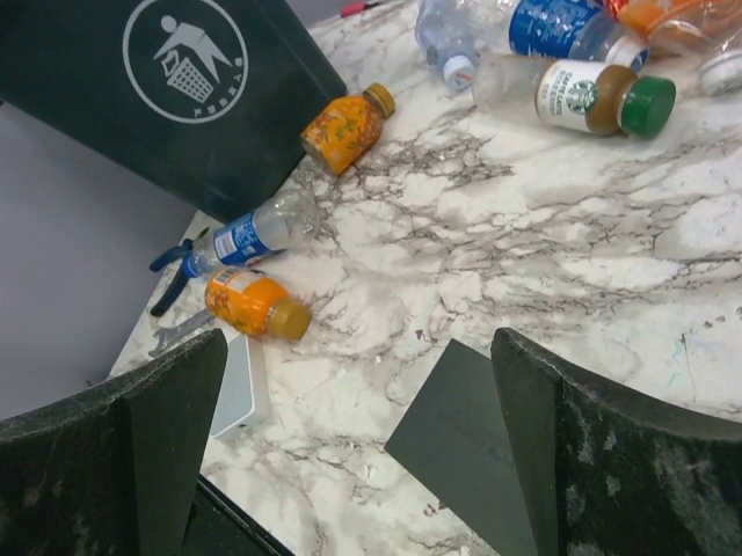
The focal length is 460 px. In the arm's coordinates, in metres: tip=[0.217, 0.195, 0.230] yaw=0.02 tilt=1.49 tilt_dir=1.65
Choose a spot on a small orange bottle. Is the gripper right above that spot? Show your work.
Small orange bottle: pixel (251, 301)
Going straight down, the gripper lands at: (550, 462)
Gap right in the image ≈ -0.246 m
Gap up in the image ≈ 0.179 m
Image right, in the arm's axes = (cos(yaw), sin(yaw)) = (cos(0.02), sin(0.02)) = (1.000, 0.020)
Image up, in the arm's axes = (-sin(yaw), cos(yaw)) = (-0.020, 1.000)
Move = gap right × image right + gap up × image up = -0.246 × (1.000, 0.020) + 0.179 × (-0.020, 1.000) = (-0.250, 0.174) m
New position = tip + move = (0.217, 0.195) + (-0.250, 0.174) = (-0.033, 0.369) m
Length of the move = √((-0.250)² + 0.174²) = 0.305 m
Lined up (within 0.02 m)? 0.305 ≥ 0.02, so no
